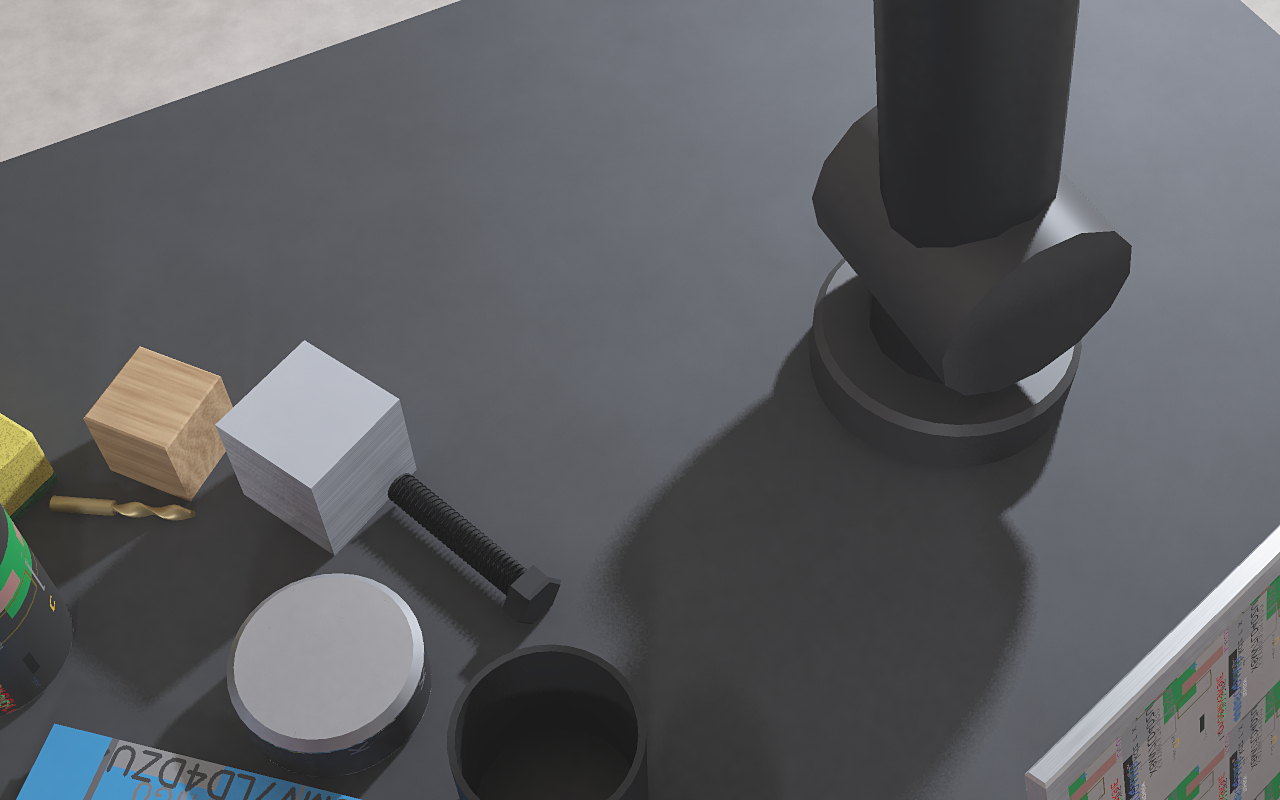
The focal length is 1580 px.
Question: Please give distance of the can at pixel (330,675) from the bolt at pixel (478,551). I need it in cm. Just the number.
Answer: 9.2

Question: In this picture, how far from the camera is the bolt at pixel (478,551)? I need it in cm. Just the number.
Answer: 72.7

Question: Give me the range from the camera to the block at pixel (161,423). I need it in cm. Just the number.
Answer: 73.8

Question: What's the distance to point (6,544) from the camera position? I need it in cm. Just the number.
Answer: 64.9

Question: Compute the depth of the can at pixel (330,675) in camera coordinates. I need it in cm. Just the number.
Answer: 67.4

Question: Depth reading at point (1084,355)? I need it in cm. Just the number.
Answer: 80.9

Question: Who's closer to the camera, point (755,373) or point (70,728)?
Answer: point (70,728)

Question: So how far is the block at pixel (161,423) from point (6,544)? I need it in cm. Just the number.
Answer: 10.8

